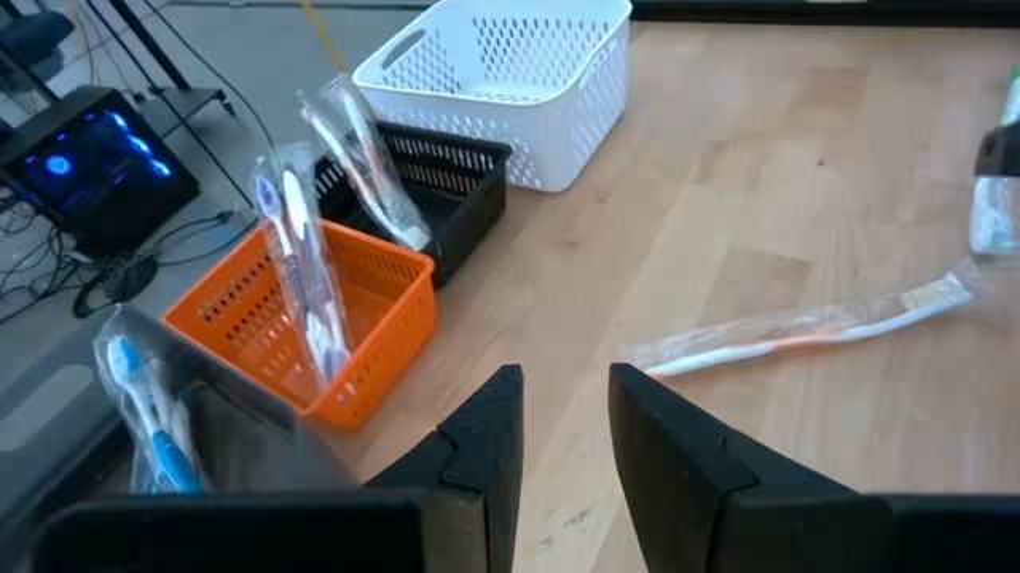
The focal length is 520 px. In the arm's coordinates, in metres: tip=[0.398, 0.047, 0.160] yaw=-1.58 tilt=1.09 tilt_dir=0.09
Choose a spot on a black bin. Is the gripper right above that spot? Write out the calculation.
Black bin: at (455, 166)
Spot straight below the gripper: below the picture
Gap right in the picture ≈ -0.081 m
Gap up in the picture ≈ 0.278 m
Picture right, in the arm's axes = (cos(yaw), sin(yaw)) = (cos(-1.58), sin(-1.58)) = (-0.009, -1.000)
Picture up, in the arm's axes = (-sin(yaw), cos(yaw)) = (1.000, -0.009)
Move = gap right · picture right + gap up · picture up = -0.081 · (-0.009, -1.000) + 0.278 · (1.000, -0.009) = (0.279, 0.078) m
New position = tip + move = (0.398, 0.047) + (0.279, 0.078) = (0.677, 0.125) m
Distance to move = √(0.279² + 0.078²) = 0.290 m
Lined up (within 0.02 m)? 0.290 ≥ 0.02, so no
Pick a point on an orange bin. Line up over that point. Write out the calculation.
Orange bin: at (257, 303)
Spot straight below the gripper: below the picture
Gap right in the picture ≈ -0.221 m
Gap up in the picture ≈ 0.176 m
Picture right, in the arm's axes = (cos(yaw), sin(yaw)) = (cos(-1.58), sin(-1.58)) = (-0.009, -1.000)
Picture up, in the arm's axes = (-sin(yaw), cos(yaw)) = (1.000, -0.009)
Move = gap right · picture right + gap up · picture up = -0.221 · (-0.009, -1.000) + 0.176 · (1.000, -0.009) = (0.178, 0.219) m
New position = tip + move = (0.398, 0.047) + (0.178, 0.219) = (0.576, 0.266) m
Distance to move = √(0.178² + 0.219²) = 0.282 m
Already lined up (within 0.02 m)? 0.282 ≥ 0.02, so no
